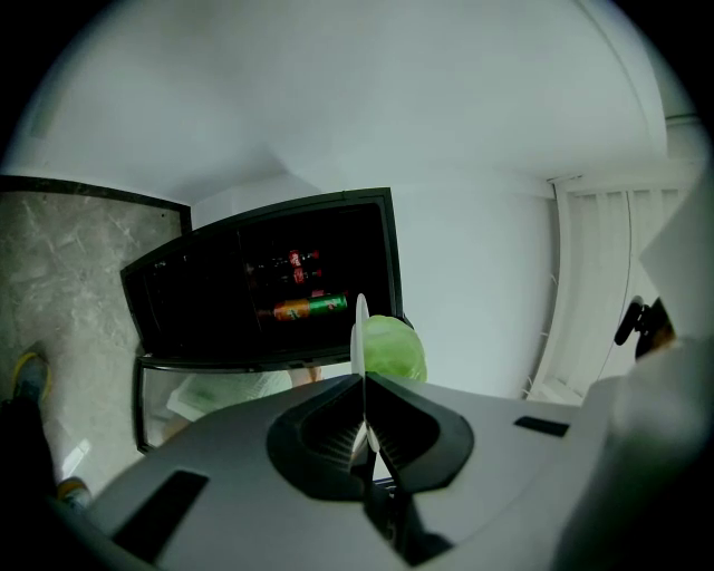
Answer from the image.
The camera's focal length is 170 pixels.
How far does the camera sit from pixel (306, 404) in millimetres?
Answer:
Approximately 59 mm.
